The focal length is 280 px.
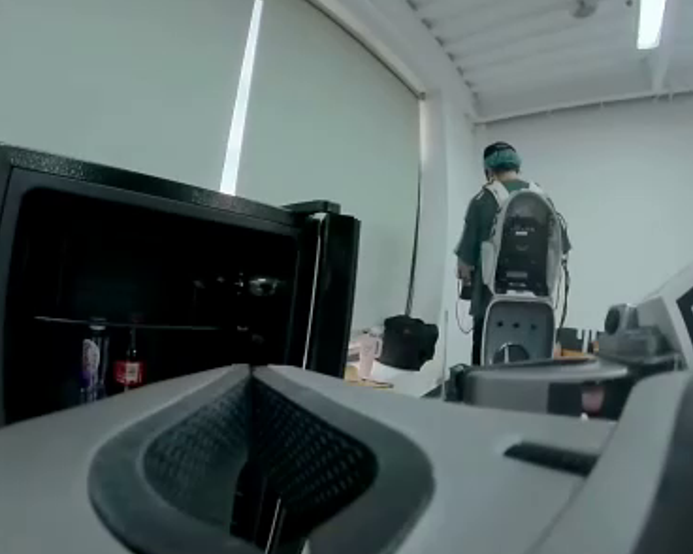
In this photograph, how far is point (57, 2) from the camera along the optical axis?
33.3 cm

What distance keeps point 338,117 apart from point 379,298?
121.0 centimetres

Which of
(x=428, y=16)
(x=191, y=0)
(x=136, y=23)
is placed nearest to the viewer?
(x=136, y=23)

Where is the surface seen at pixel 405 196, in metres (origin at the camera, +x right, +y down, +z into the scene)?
(0.481, -0.611, 2.241)

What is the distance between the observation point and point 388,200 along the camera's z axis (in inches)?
79.82

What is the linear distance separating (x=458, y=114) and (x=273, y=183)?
2.442 m

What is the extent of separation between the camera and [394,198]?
2.097 m

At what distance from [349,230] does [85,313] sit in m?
0.478

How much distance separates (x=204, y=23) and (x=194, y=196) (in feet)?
3.899

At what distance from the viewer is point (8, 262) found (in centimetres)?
12.6

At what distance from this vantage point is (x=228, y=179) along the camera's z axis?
3.315 ft

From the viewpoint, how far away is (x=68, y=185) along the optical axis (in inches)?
6.16

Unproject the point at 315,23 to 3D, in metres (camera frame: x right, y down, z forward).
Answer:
(-0.077, -1.508, 1.325)

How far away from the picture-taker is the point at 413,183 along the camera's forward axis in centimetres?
235.2

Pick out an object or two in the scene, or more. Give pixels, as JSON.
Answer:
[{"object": "person", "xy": [516, 253]}]

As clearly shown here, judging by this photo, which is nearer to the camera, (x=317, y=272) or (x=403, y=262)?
(x=317, y=272)

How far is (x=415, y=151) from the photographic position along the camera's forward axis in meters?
2.370

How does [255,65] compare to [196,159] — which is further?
[255,65]
